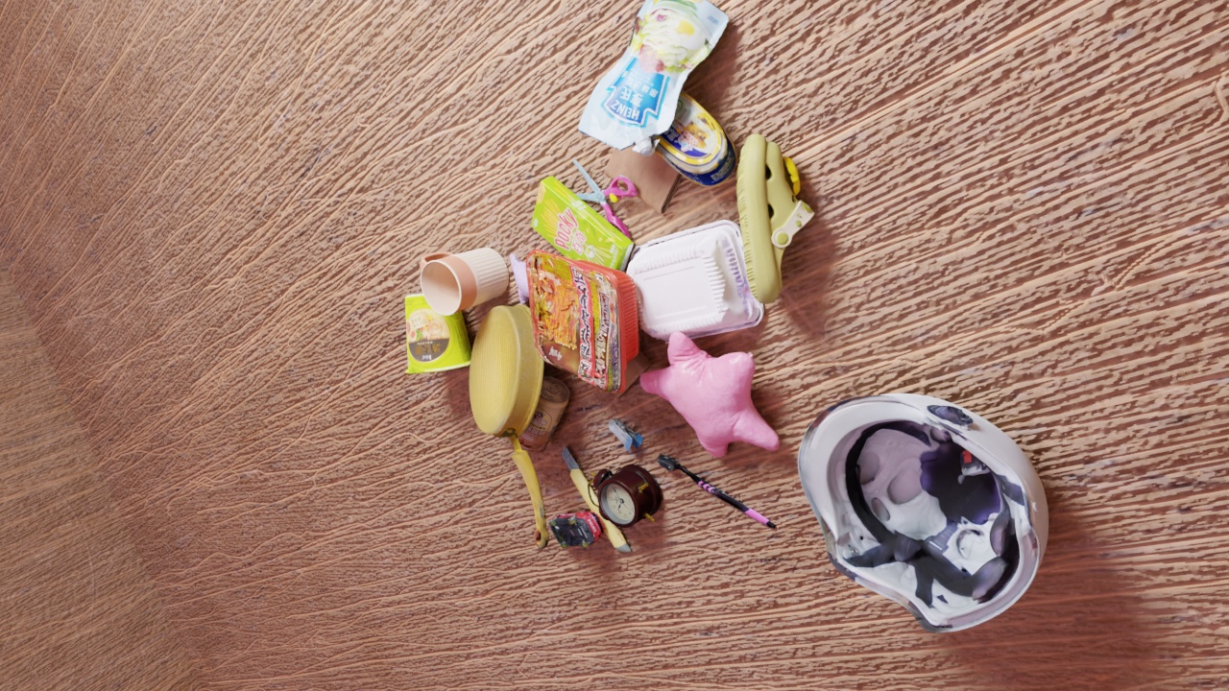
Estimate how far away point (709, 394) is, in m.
1.071
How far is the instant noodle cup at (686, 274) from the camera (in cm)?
110.5
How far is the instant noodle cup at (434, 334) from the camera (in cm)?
139.0
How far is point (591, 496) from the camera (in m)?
1.334
